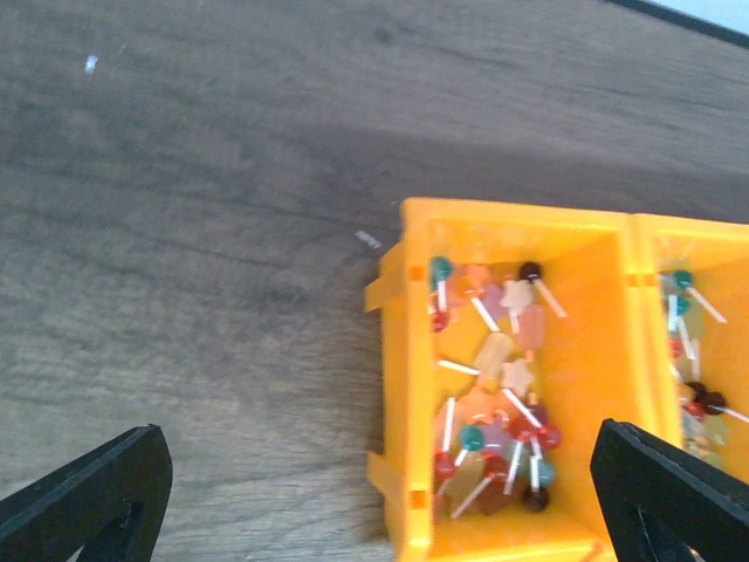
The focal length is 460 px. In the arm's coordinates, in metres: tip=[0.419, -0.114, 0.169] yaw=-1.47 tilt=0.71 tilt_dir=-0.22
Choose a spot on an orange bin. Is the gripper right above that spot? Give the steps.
Orange bin: at (602, 362)
Spot straight below the gripper: (303, 417)
Gap right in the image ≈ 0.143 m
Gap up in the image ≈ 0.027 m
Image right, in the arm's axes = (cos(yaw), sin(yaw)) = (cos(-1.47), sin(-1.47)) = (0.101, -0.995)
Image up, in the arm's axes = (-sin(yaw), cos(yaw)) = (0.995, 0.101)
Move = gap right × image right + gap up × image up = 0.143 × (0.101, -0.995) + 0.027 × (0.995, 0.101) = (0.041, -0.140) m
Target = tip + move = (0.419, -0.114) + (0.041, -0.140) = (0.460, -0.254) m
Distance to move = √(0.041² + (-0.140)²) = 0.146 m
Lined up (within 0.02 m)? 0.146 ≥ 0.02, so no
